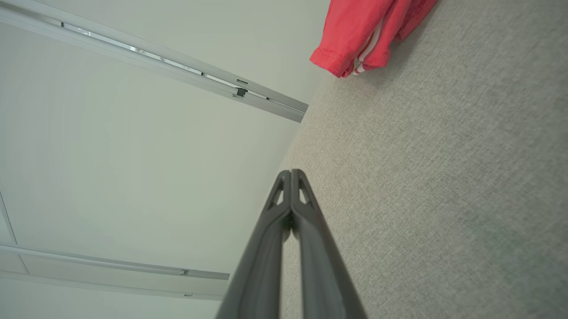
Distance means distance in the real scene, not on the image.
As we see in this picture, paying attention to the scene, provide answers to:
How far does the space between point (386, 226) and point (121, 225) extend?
111.8 cm

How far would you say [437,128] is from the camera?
6.08 inches

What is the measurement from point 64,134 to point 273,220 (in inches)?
38.04

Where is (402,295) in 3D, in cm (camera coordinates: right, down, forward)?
(8.3, 9.5, 14.9)

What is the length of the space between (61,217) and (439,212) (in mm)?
1272

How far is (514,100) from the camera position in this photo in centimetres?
11.7

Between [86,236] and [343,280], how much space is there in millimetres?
1294

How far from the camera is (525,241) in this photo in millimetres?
100

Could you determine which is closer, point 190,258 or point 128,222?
point 128,222

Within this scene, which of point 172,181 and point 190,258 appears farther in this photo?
point 190,258

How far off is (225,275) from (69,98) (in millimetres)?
1048

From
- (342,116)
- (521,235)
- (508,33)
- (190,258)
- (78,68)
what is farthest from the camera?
(190,258)

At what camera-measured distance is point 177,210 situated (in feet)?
3.07

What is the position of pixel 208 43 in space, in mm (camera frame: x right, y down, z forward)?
(-218, -338, 637)

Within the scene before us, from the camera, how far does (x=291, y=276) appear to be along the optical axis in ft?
0.94

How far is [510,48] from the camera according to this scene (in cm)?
12.3

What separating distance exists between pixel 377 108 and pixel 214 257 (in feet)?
3.77

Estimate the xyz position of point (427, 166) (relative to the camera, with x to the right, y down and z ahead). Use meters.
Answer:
(0.103, 0.006, 0.155)

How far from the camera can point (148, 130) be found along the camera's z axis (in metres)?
0.74

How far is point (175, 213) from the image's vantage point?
94.0 cm

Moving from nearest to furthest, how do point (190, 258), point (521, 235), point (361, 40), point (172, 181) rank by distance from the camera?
point (521, 235), point (361, 40), point (172, 181), point (190, 258)

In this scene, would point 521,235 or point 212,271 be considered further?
point 212,271

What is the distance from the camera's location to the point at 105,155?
2.501ft
